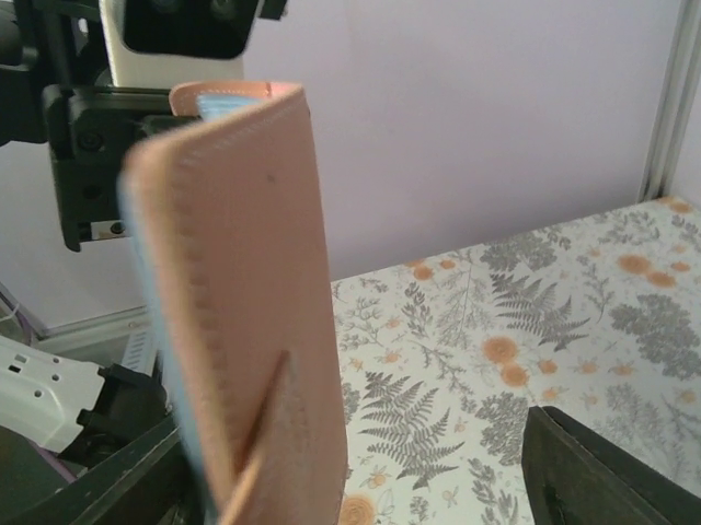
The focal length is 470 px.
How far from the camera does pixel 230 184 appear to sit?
0.222 feet

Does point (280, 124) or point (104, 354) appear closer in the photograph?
point (280, 124)

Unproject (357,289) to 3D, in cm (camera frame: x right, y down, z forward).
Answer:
(1.1, 4.0, 69.2)

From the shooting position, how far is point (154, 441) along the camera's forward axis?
3.01 inches

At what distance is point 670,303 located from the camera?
559 millimetres

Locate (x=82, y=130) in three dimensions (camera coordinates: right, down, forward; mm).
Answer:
(-89, -44, 159)

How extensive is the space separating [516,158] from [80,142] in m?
0.635

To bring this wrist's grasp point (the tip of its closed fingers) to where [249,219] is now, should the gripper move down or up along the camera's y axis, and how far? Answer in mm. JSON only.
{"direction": "up", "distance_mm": 41}

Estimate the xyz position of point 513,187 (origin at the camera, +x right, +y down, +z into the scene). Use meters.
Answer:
(0.250, -0.115, 0.714)

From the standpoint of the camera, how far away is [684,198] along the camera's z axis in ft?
2.331

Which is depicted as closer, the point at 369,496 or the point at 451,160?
the point at 369,496

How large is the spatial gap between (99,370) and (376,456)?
0.278 m

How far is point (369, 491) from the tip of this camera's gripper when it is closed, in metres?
0.409

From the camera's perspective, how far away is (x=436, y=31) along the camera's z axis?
1.855ft

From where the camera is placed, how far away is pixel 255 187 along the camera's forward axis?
3.00 inches

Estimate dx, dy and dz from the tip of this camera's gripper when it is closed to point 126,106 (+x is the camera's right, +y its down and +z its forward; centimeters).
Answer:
(-8.1, -8.8, 6.7)

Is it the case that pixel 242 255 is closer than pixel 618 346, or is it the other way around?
pixel 242 255

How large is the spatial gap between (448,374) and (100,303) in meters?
0.538

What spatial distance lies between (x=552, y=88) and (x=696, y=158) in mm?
248

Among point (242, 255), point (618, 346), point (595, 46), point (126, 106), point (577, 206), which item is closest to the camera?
point (242, 255)

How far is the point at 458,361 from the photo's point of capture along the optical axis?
556 mm

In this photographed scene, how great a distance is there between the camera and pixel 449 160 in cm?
67.1

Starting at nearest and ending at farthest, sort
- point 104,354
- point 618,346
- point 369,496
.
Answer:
point 369,496 < point 618,346 < point 104,354

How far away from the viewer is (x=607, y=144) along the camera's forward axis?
696mm

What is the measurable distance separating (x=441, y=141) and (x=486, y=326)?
0.261 metres

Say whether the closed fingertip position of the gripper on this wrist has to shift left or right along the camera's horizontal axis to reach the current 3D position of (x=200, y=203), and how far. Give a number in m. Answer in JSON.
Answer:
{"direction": "left", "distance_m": 0.023}
